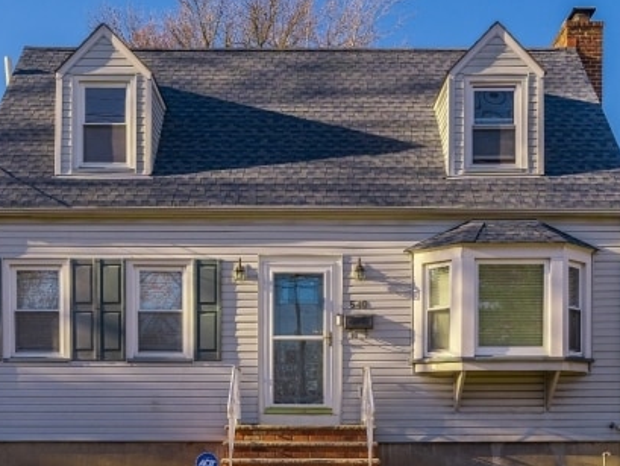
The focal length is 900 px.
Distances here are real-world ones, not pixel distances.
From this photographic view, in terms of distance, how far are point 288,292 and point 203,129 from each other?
9.71 feet

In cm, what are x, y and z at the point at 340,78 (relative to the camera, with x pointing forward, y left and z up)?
(1475, -49, 250)

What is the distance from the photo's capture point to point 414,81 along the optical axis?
14.7 m

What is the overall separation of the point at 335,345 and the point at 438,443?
1.98 metres

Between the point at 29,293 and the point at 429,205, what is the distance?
18.8 feet

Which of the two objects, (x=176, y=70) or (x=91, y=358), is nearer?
(x=91, y=358)

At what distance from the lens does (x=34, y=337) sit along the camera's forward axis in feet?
40.6

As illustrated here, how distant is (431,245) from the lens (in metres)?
12.2

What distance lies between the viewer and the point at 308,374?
12.4 metres

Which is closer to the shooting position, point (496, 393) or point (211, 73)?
point (496, 393)

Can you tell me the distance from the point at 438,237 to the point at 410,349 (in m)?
1.60

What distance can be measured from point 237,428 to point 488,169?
16.8 ft

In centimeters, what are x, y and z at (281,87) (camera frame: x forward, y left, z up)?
(1456, 47, 233)

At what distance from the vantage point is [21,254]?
489 inches

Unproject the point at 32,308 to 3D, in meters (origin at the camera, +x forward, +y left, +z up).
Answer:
(12.44, 3.88, -1.06)

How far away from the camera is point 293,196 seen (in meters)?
12.6

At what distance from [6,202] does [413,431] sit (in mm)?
6448

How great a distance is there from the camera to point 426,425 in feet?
40.4

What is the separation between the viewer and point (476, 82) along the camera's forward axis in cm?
1308

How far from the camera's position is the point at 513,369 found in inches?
459

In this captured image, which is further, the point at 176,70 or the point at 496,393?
the point at 176,70
